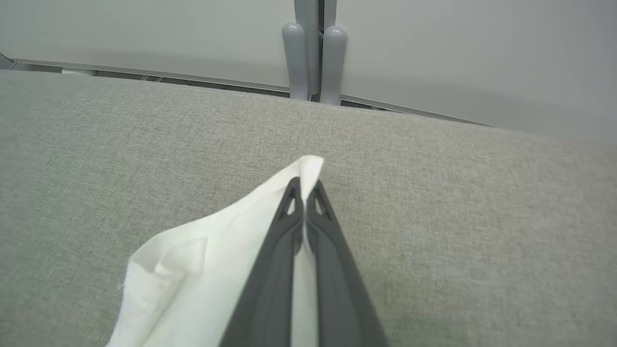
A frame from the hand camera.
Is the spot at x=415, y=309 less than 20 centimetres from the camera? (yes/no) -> yes
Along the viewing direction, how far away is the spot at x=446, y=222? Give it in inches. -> It's roughly 5.9 inches from the lens.
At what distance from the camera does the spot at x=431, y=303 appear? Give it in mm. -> Estimated at 131 millimetres.
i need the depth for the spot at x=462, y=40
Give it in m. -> The depth is 0.333 metres.
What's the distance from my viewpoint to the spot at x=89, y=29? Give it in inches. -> 17.5 inches from the camera.
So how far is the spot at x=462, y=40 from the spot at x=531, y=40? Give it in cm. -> That's roughly 9.0 centimetres.
